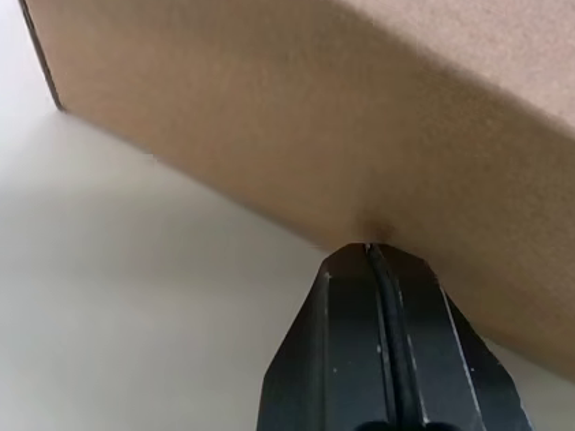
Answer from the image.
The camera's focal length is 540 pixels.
Q1. What distance separates point x=385, y=85 from the camera, in meters? Use a full sentence.
A1. From the lens, point x=385, y=85 is about 0.068 m away.

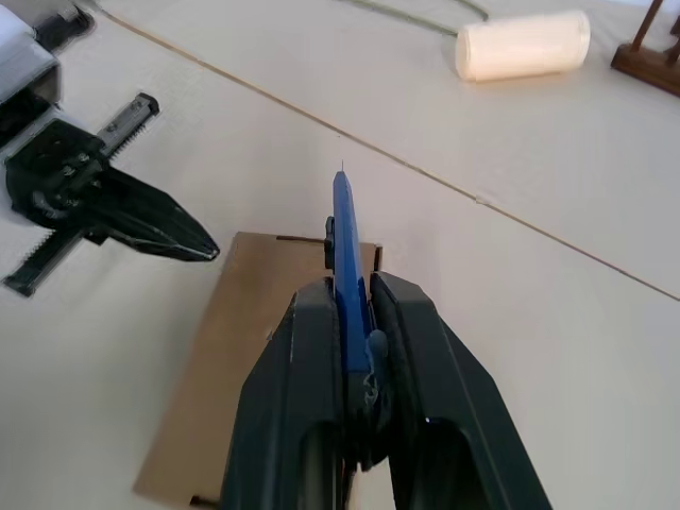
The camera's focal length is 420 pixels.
Q2. What distance separates point x=515, y=200 from the camera, in meters? Use a full sentence.
A2. From the lens, point x=515, y=200 is about 0.328 m away.

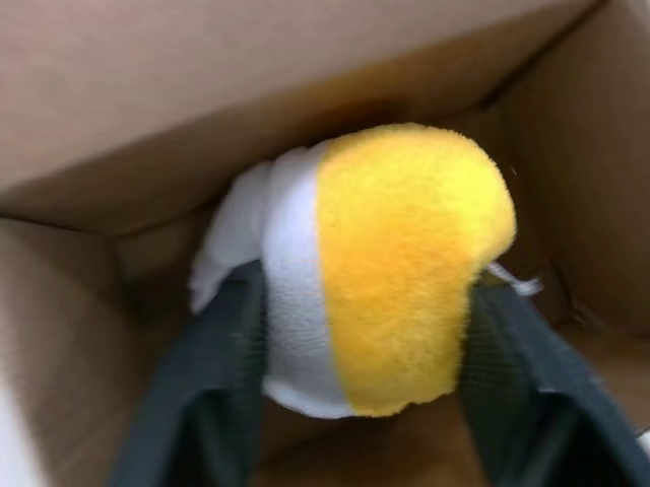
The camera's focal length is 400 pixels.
Q3. What distance separates point x=375, y=276 from the camera, in meters? Use a full sentence.
A3. From the lens, point x=375, y=276 is about 0.074 m away.

